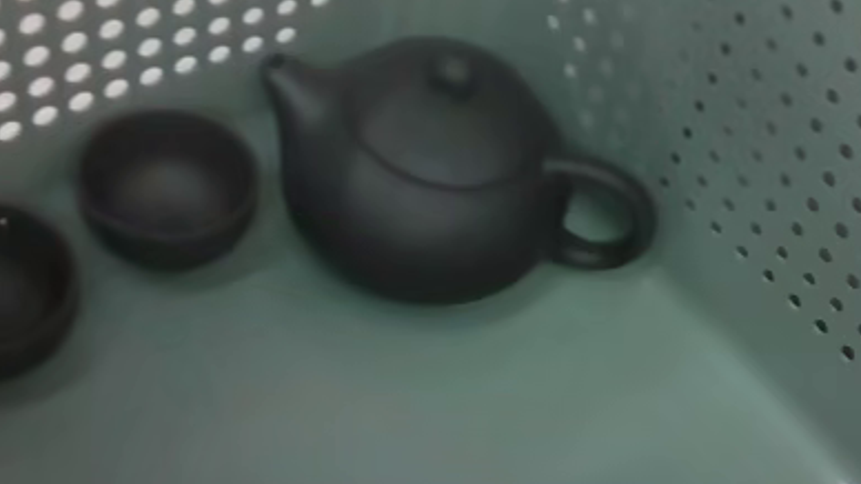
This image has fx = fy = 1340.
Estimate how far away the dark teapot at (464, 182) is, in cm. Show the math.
Physical size ~ 7.4 cm
Opposite edges: (447, 40), (478, 298)
Size in the image = sqrt((478 - 447)**2 + (298 - 40)**2) = 260 px
Depth = focal length * physical size / size in the image = 1340 * 7.4 / 260 = 38.1 cm
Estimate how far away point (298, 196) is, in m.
0.371
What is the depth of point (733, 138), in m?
0.357
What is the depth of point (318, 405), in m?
0.361
